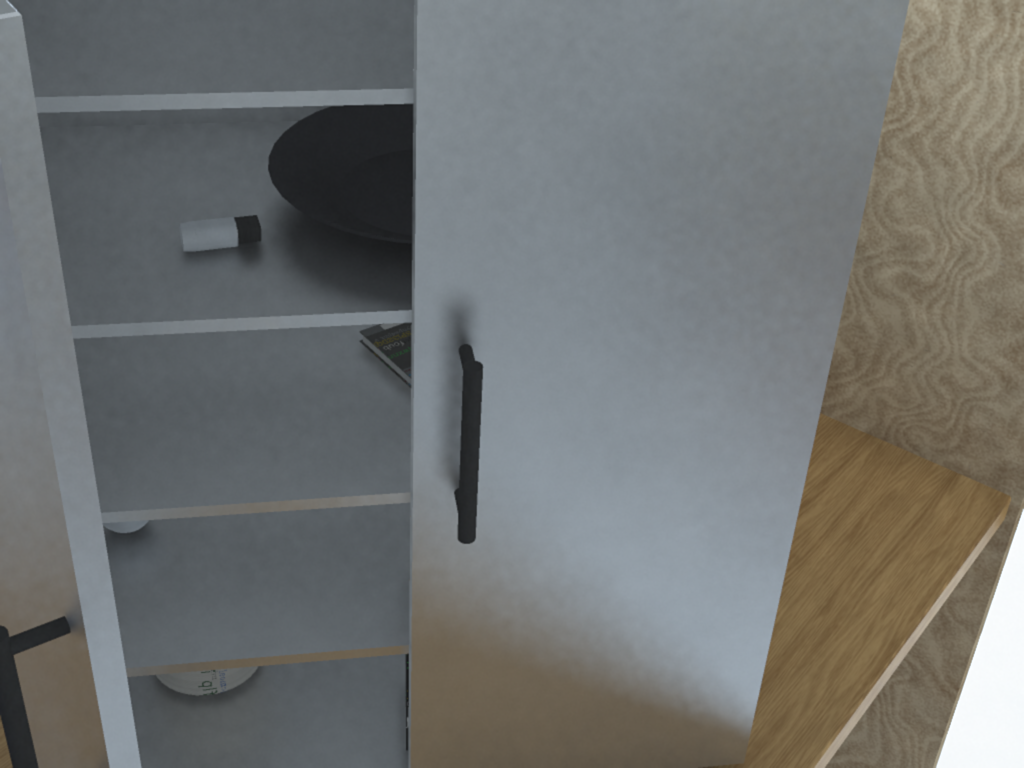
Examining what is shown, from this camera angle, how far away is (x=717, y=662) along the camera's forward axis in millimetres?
1007

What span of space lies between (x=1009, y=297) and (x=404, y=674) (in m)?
0.613

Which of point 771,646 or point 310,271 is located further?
point 771,646

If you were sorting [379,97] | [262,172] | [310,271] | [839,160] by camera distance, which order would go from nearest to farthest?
[379,97] → [839,160] → [310,271] → [262,172]

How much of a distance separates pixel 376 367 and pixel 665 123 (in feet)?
1.065

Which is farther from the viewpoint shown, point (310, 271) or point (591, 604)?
point (591, 604)

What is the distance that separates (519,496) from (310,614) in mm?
196

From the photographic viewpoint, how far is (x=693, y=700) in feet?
3.369

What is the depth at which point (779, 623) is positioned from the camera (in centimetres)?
120.2

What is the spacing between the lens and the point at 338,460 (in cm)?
91.3

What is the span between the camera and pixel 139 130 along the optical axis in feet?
3.193

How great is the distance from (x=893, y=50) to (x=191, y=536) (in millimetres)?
594

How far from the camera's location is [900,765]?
159.9 cm

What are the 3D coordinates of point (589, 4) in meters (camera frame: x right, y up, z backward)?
(0.038, 0.185, -0.705)

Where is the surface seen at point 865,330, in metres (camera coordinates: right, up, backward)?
(0.334, 0.050, -1.365)

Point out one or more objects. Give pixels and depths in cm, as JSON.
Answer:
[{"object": "plug", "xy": [219, 233], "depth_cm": 84.5}]

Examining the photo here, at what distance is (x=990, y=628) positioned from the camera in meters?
2.118

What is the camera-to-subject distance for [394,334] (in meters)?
1.013
